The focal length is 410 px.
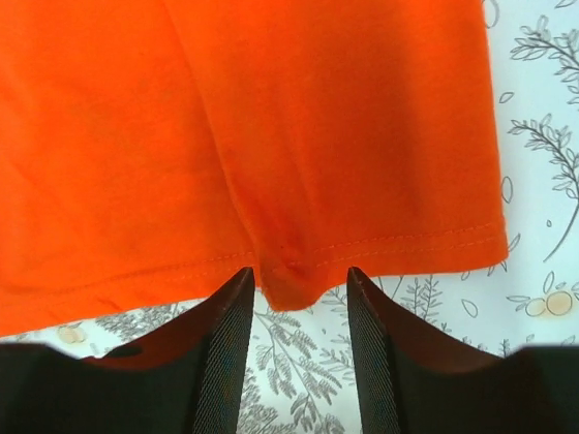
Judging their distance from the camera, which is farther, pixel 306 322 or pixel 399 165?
pixel 306 322

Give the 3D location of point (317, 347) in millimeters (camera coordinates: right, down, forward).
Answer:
(14, 66, 204)

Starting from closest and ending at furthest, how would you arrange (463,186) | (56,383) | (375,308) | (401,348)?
(56,383)
(401,348)
(375,308)
(463,186)

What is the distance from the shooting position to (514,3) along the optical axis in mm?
136

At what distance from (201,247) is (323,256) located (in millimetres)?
56

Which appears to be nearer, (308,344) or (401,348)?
(401,348)

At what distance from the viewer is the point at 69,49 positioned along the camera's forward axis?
160 millimetres

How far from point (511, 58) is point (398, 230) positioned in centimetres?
7.6

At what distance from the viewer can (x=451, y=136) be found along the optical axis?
0.15 m

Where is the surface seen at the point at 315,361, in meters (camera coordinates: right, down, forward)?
(0.014, 0.074, 0.207)

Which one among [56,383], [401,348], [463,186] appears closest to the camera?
[56,383]

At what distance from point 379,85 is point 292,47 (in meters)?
0.04

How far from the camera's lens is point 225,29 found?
0.475 ft

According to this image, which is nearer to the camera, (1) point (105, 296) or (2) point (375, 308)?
(2) point (375, 308)

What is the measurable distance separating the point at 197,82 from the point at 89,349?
16.1 cm

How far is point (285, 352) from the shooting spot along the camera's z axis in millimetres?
208

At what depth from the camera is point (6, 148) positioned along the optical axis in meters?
0.18

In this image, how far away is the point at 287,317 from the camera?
199 millimetres

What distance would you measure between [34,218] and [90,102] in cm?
6.6

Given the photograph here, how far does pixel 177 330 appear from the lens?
8.8 cm

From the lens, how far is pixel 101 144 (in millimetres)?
177

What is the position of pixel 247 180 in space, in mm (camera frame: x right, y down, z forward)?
(-17, -15, 163)

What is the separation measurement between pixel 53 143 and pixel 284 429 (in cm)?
19.1
